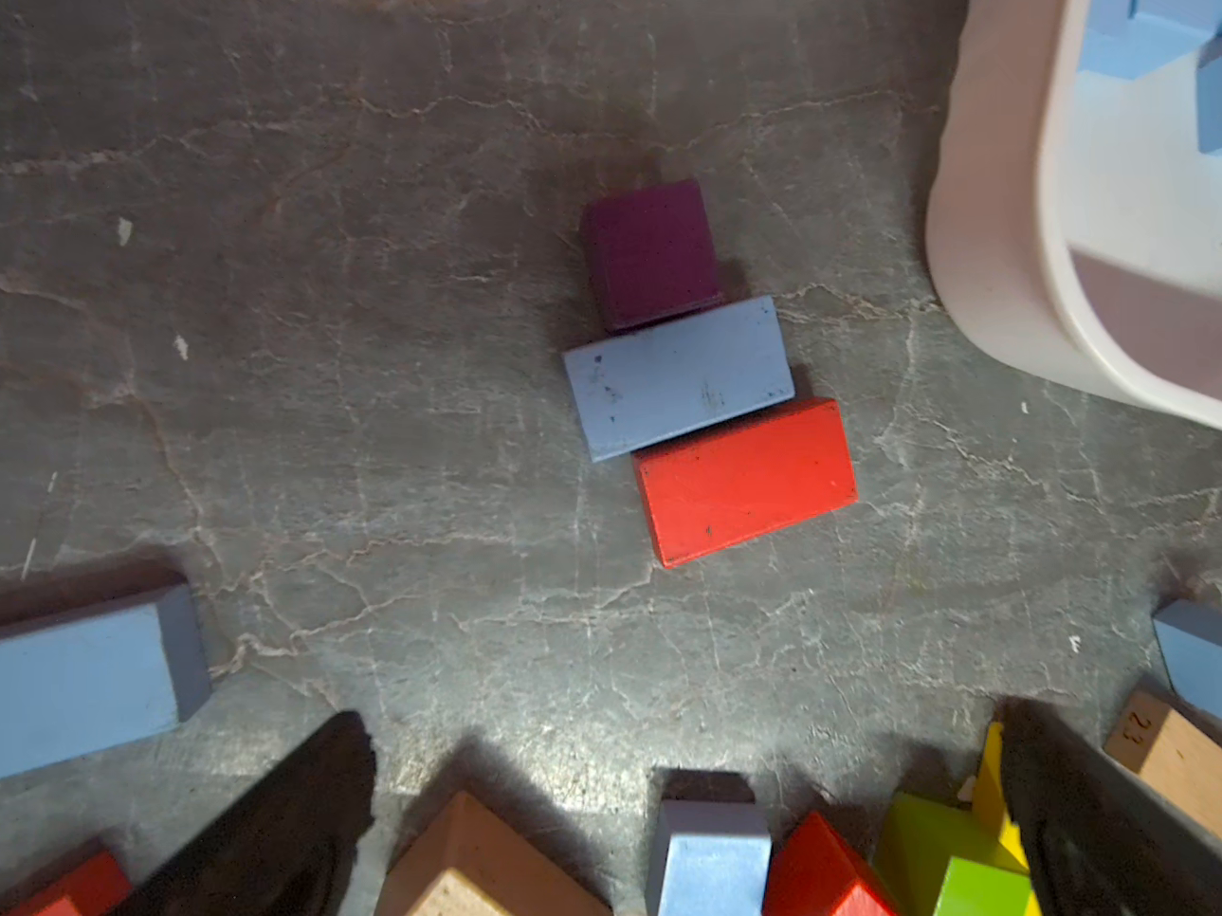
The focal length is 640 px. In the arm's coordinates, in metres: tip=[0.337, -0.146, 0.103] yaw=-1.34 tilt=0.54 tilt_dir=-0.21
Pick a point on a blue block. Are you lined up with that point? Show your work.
Blue block: at (27, 695)
Where the gripper would land: (609, 566)
Offset right in the image: about -0.130 m
Offset up in the image: about -0.015 m
Image right, in the arm's axes = (cos(yaw), sin(yaw)) = (cos(-1.34), sin(-1.34)) = (0.229, -0.973)
Image up, in the arm's axes = (-sin(yaw), cos(yaw)) = (0.973, 0.229)
Move = offset right * image right + offset up * image up = -0.130 * (0.229, -0.973) + (-0.015) * (0.973, 0.229) = (-0.044, 0.123) m
New position = tip + move = (0.337, -0.146) + (-0.044, 0.123) = (0.293, -0.023) m
Distance to move = sqrt((-0.044)^2 + 0.123^2) = 0.131 m
Lined up (within 0.02 m)? 0.131 >= 0.02, so no
